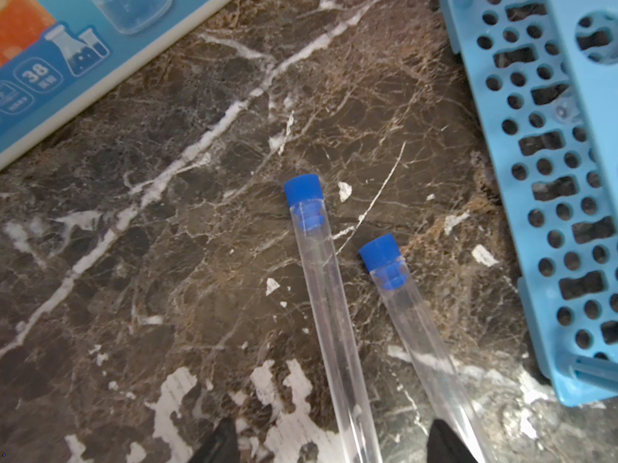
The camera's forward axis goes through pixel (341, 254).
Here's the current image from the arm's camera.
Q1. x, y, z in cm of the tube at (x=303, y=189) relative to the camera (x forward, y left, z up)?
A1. 13.2, 1.2, 2.6

